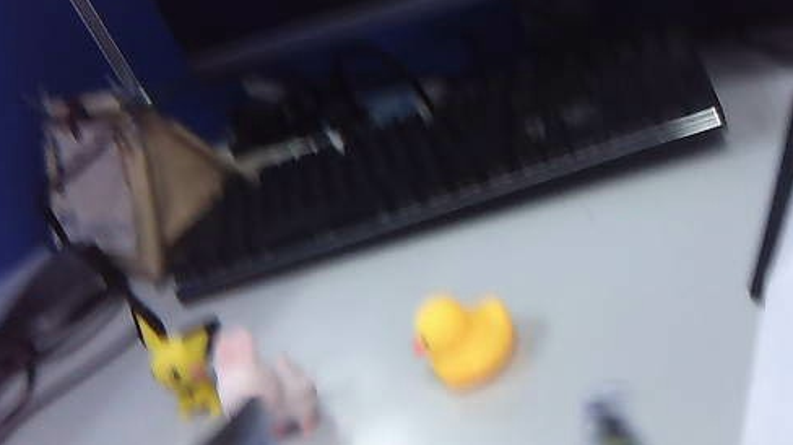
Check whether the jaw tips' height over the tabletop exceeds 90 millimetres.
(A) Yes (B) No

A

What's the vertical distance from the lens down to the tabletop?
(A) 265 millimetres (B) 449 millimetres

A

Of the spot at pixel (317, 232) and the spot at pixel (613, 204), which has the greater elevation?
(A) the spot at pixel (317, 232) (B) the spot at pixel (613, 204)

A

